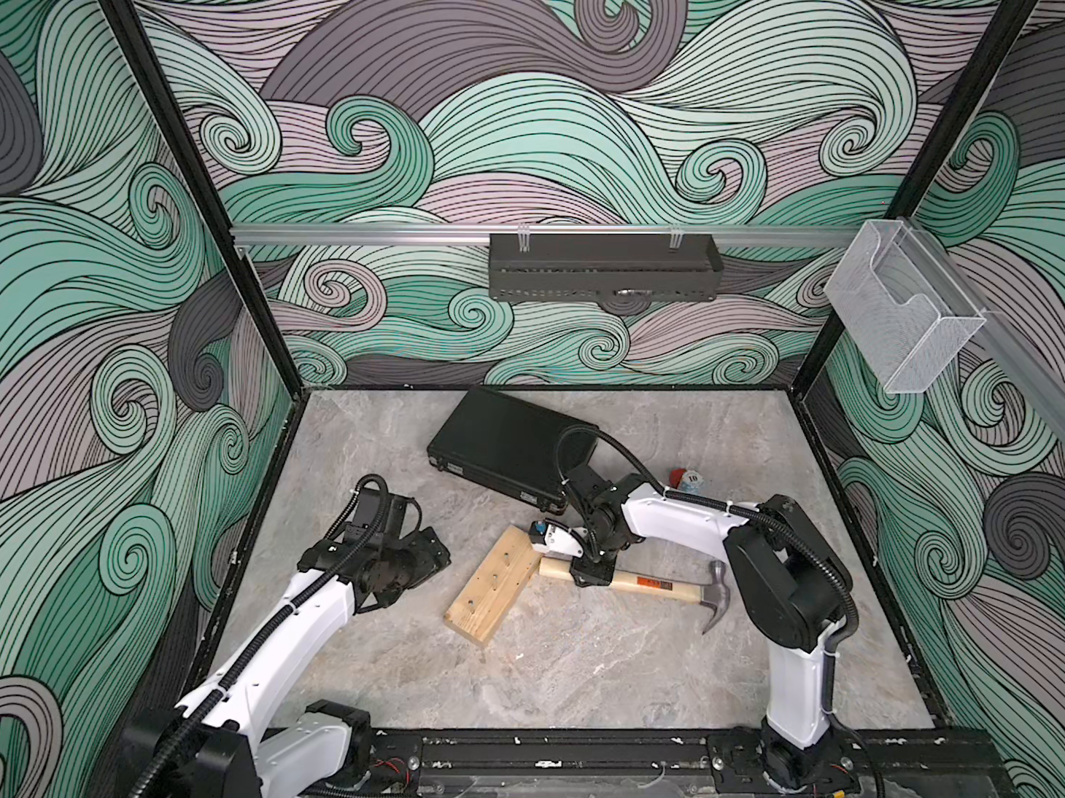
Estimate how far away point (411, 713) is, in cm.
79.8
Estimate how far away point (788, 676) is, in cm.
58.5
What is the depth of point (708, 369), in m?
1.244
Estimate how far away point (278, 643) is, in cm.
48.6
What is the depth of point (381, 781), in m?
0.737
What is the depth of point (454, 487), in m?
1.059
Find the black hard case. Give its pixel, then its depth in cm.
(499, 440), 129.6 cm
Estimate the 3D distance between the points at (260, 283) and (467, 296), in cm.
41.2
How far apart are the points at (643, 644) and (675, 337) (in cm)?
66.1
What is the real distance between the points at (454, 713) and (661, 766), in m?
0.308
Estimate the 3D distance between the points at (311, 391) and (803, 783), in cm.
116.7
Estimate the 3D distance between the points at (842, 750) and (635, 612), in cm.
33.5
